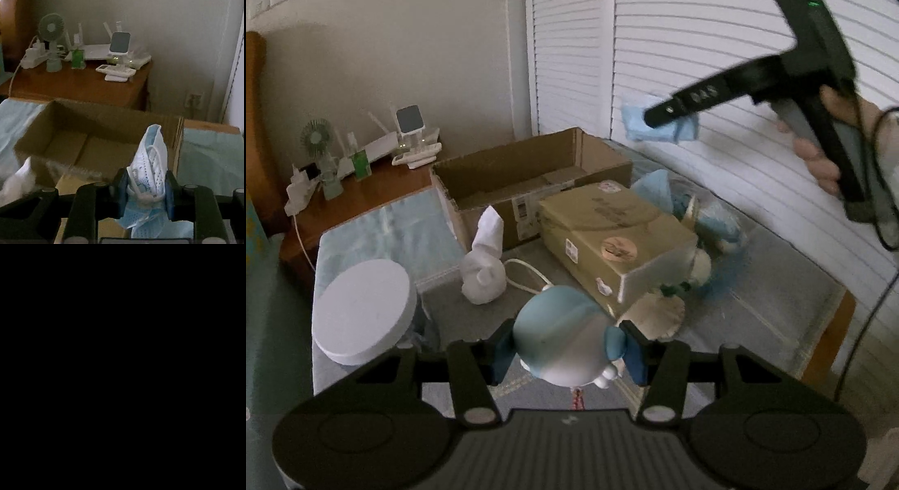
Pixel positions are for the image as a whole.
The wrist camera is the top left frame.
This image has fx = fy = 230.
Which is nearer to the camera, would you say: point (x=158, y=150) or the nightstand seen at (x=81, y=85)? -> point (x=158, y=150)
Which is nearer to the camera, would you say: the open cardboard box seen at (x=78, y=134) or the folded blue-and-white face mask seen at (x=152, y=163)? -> the folded blue-and-white face mask
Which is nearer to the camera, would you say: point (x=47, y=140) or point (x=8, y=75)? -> point (x=47, y=140)
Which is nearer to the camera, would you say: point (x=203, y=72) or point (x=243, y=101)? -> point (x=243, y=101)
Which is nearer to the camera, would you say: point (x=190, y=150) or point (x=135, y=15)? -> point (x=190, y=150)
